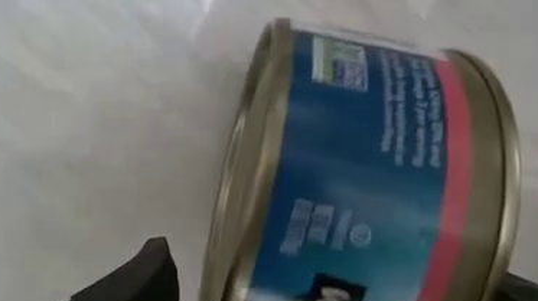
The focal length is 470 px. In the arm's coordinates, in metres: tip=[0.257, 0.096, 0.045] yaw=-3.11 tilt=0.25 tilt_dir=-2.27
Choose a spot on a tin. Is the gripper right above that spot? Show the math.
Tin: at (362, 208)
Spot straight below the gripper: (302, 260)
Gap right in the picture ≈ 0.001 m
Gap up in the picture ≈ 0.020 m
Picture right, in the arm's axes = (cos(yaw), sin(yaw)) = (cos(-3.11), sin(-3.11)) = (-1.000, -0.032)
Picture up, in the arm's axes = (-sin(yaw), cos(yaw)) = (0.032, -1.000)
Move = gap right × picture right + gap up × picture up = 0.001 × (-1.000, -0.032) + 0.020 × (0.032, -1.000) = (0.000, -0.020) m
New position = tip + move = (0.257, 0.096) + (0.000, -0.020) = (0.257, 0.076) m
Length of the move = √(0.000² + (-0.020)²) = 0.02000 m
Lined up (within 0.02 m)? 0.02000 ≥ 0.02, so no
